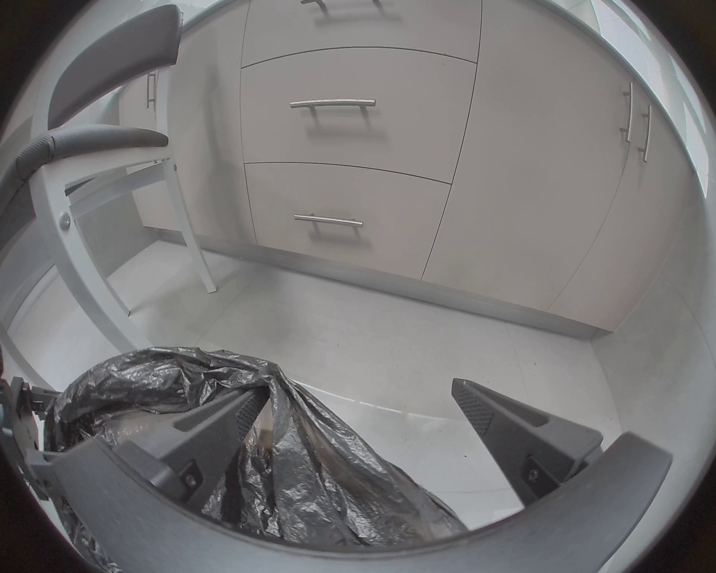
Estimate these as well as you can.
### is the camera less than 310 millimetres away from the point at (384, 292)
no

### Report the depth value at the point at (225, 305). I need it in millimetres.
471 millimetres

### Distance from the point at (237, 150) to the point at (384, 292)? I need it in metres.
0.540 metres

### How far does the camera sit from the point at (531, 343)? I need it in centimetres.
45.6 centimetres

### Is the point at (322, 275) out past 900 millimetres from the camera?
no

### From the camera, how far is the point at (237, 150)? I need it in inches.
13.5 inches

